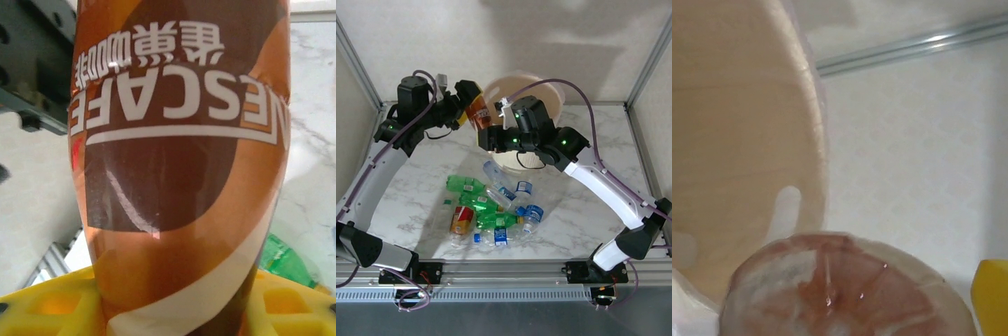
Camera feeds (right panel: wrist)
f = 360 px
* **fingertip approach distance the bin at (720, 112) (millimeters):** 315
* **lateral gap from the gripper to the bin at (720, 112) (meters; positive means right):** -0.088
